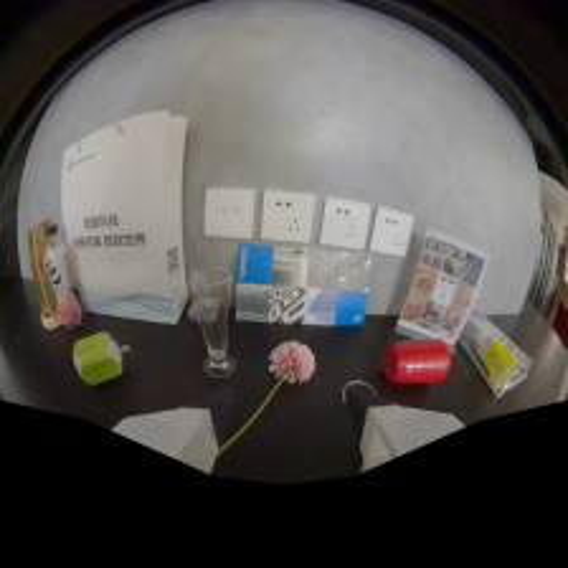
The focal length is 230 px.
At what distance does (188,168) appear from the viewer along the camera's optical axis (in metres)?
0.32

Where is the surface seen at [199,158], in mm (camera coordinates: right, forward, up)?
(-147, 316, 220)

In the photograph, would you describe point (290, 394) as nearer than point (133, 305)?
Yes

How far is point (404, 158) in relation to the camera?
0.32 meters

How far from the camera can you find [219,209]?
0.36 metres

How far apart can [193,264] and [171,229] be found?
0.10 metres

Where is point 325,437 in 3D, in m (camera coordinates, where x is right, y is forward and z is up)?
(0.048, 0.207, -0.174)

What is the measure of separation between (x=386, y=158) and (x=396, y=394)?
39.7 cm

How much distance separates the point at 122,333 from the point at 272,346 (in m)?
0.27

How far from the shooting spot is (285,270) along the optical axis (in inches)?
15.35

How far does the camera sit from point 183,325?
0.36 m

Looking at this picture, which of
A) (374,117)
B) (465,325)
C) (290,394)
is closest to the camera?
(290,394)

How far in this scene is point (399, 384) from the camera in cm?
28.1

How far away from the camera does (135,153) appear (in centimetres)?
21.4

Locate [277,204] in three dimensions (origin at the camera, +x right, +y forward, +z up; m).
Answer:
(-0.011, 0.359, 0.138)

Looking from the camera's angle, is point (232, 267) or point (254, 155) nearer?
point (254, 155)

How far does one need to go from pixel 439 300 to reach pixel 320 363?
268 mm

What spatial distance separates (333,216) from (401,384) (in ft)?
0.99

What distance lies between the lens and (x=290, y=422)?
8.87 inches

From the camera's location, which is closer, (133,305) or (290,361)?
(290,361)

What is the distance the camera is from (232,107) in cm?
27.8

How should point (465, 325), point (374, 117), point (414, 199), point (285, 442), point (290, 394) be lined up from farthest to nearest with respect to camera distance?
point (465, 325) → point (414, 199) → point (374, 117) → point (290, 394) → point (285, 442)

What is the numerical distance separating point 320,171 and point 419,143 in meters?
0.23
